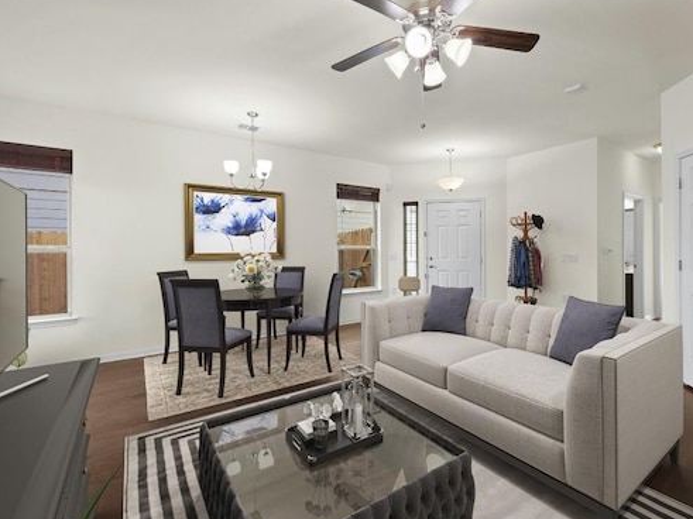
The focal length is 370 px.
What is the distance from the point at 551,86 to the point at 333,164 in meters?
3.26

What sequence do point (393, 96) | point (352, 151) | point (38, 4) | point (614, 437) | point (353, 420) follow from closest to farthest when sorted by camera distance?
point (614, 437)
point (353, 420)
point (38, 4)
point (393, 96)
point (352, 151)

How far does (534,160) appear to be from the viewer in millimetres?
5191

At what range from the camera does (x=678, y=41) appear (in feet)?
7.56

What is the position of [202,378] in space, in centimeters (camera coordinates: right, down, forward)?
(-126, 106, 355)

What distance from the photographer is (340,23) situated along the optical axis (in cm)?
229

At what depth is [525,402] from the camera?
70.8 inches

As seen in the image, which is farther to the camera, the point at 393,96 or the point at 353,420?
the point at 393,96

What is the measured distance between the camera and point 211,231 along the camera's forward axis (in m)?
4.74

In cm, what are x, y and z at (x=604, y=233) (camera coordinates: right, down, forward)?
(333, -34, 449)

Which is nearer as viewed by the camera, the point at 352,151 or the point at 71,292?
the point at 71,292

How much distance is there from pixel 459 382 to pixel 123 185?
3.98 m

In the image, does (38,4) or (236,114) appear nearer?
(38,4)

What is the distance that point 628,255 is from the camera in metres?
5.53

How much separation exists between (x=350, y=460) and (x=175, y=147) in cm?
406

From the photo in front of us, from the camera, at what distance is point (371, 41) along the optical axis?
250cm

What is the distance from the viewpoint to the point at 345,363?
385 cm

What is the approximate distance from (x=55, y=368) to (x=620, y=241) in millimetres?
5802

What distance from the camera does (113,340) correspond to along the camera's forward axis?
167 inches

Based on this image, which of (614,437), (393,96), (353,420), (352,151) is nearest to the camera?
(614,437)

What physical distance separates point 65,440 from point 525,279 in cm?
506

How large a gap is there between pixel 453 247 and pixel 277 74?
4.02 metres

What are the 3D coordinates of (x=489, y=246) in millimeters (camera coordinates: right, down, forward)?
(2287, -220, 5738)
